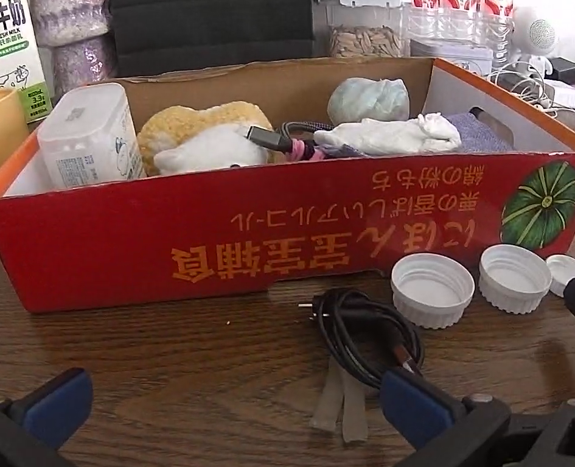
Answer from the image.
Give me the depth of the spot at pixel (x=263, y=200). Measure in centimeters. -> about 19.4 cm
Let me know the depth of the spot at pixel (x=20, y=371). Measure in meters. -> about 0.179 m
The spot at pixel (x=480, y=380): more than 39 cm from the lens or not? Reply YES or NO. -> NO
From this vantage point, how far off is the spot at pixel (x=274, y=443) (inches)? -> about 6.1 in
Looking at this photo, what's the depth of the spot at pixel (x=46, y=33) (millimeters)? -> about 493 mm
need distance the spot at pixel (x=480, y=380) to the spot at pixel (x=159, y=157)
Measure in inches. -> about 7.7 in
